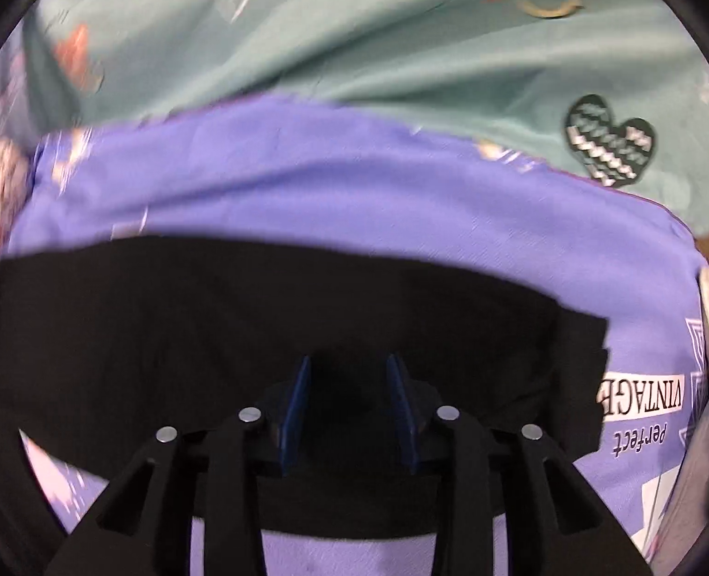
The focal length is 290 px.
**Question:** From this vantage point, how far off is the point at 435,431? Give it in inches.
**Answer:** 3.0 in

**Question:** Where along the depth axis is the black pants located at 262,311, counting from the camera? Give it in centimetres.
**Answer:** 14.8 cm

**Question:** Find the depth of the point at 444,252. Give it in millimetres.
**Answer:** 151 mm

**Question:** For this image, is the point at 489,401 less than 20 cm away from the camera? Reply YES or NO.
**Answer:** YES

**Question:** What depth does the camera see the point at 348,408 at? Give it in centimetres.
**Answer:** 12.7 cm

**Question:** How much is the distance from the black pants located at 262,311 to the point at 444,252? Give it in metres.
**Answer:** 0.104 m

